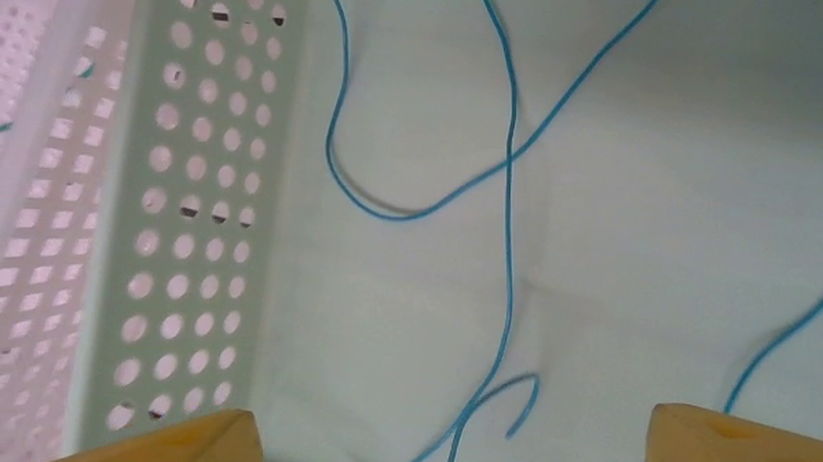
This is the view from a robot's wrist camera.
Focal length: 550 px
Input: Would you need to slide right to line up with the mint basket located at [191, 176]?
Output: No.
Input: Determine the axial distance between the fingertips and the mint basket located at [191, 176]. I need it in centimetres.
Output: Approx. 12.0 centimetres.
